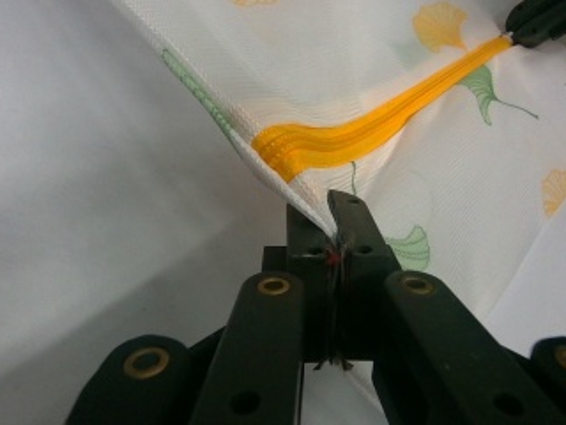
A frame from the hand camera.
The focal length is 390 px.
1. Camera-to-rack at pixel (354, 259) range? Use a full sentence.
The camera can't see the rack from here.
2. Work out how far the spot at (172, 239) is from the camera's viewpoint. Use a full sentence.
From the lens, the spot at (172, 239) is about 120 mm away.
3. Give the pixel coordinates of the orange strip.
(370, 124)
